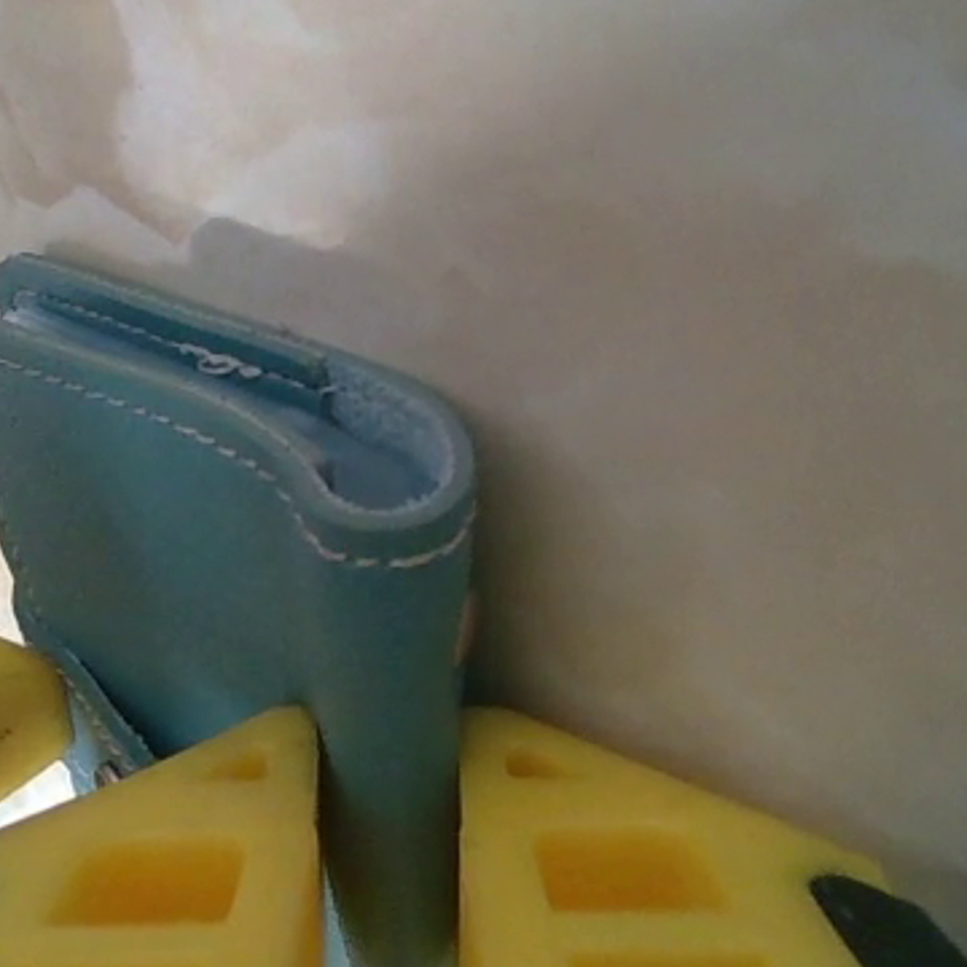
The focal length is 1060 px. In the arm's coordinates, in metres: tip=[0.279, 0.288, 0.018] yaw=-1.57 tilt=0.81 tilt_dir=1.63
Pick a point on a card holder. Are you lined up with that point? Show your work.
Card holder: pixel (173, 517)
Spot straight below the gripper: (452, 717)
Error right in the picture ≈ -0.018 m
Error up in the picture ≈ 0.021 m
Picture right, in the arm's axes = (cos(yaw), sin(yaw)) = (cos(-1.57), sin(-1.57)) = (0.001, -1.000)
Picture up, in the arm's axes = (-sin(yaw), cos(yaw)) = (1.000, 0.001)
Move = error right × picture right + error up × picture up = -0.018 × (0.001, -1.000) + 0.021 × (1.000, 0.001) = (0.021, 0.018) m
New position = tip + move = (0.279, 0.288) + (0.021, 0.018) = (0.300, 0.306) m
Length of the move = √(0.021² + 0.018²) = 0.028 m
Lined up (within 0.02 m)? 0.028 ≥ 0.02, so no
